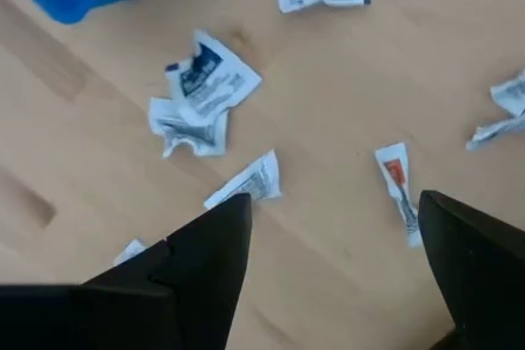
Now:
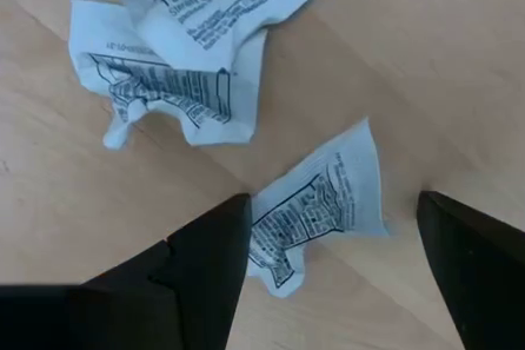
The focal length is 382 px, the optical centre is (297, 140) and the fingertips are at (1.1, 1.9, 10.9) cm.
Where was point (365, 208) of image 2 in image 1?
[273, 185]
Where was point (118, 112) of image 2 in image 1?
[167, 143]
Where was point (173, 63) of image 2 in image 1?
[190, 123]
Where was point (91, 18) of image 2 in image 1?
[158, 105]
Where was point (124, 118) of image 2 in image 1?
[170, 145]
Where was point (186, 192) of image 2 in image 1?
[195, 180]
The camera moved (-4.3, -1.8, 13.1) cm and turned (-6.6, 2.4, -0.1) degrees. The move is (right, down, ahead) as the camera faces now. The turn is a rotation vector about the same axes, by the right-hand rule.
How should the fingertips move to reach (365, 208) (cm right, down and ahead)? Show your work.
In image 1: (273, 185)
Lens distortion: small
Corrected for the turn = (273, 185) rotated by (6.6, -2.4, 0.1) degrees = (257, 141)
Parallax in x = 257 - 365 = -108 px
Pixels from centre = 257 - 297 = -40 px
Depth = (focal length · move right - pixels from centre · move ahead) / parallax = (382 · (-4.3) - (-40) · 13.1) / (-108) = (-1642.6 - (-524)) / (-108) = -1118.6 / (-108) = 10.4 cm
Right of the camera = (x - centre x) · depth / focal length = (365 - 297) · 10.4 / 382 = 1.9 cm
Down from the camera = (y - centre y) · depth / focal length = (208 - 140) · 10.4 / 382 = 1.9 cm
From the fingertips = (right, down, depth) - fingertips = (1.9, 1.9, 10.4) - (1.1, 1.9, 10.9) = (0.8, 0.0, -0.5) cm
Between the fingers? yes
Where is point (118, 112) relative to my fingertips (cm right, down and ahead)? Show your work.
In image 1: (167, 143)
Lens distortion: small
Corrected for the turn = (167, 143) rotated by (6.6, -2.4, 0.1) degrees = (148, 98)
Parallax in x = 148 - 118 = 30 px
Pixels from centre = 148 - 297 = -149 px
Depth = (focal length · move right - pixels from centre · move ahead) / parallax = (382 · (-4.3) - (-149) · 13.1) / 30 = (-1642.6 - (-1951.9)) / 30 = 309.3 / 30 = 10.3 cm
Right of the camera = (x - centre x) · depth / focal length = (118 - 297) · 10.3 / 382 = -4.8 cm
Down from the camera = (y - centre y) · depth / focal length = (112 - 140) · 10.3 / 382 = -0.8 cm
From the fingertips = (right, down, depth) - fingertips = (-4.8, -0.8, 10.3) - (1.1, 1.9, 10.9) = (-5.9, -2.7, -0.6) cm
Between the fingers? no
